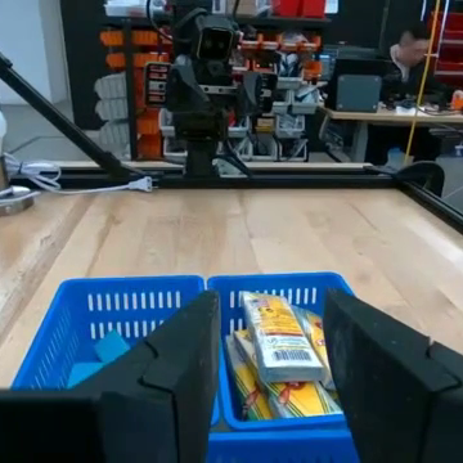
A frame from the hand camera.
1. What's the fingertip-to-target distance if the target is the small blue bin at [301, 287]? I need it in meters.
0.250 meters
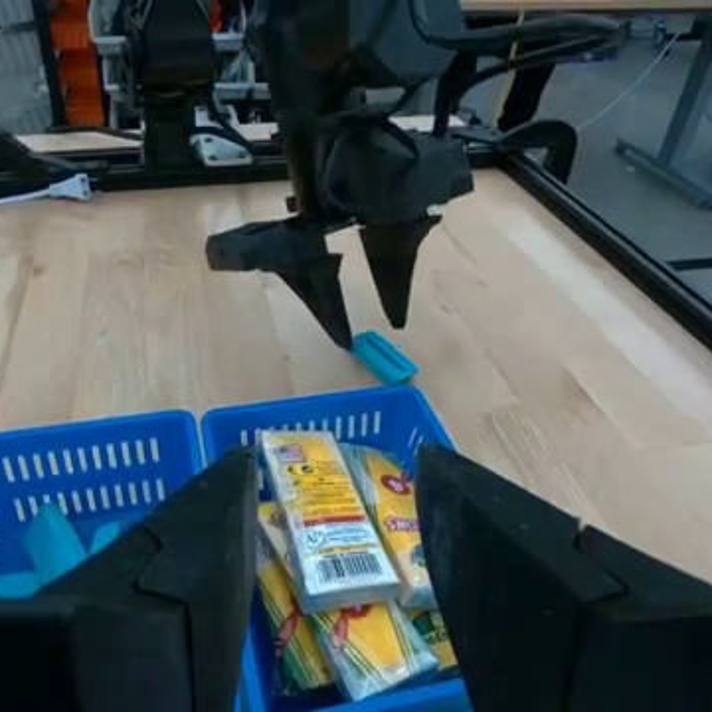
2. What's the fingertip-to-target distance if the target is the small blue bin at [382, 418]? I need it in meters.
0.230 meters
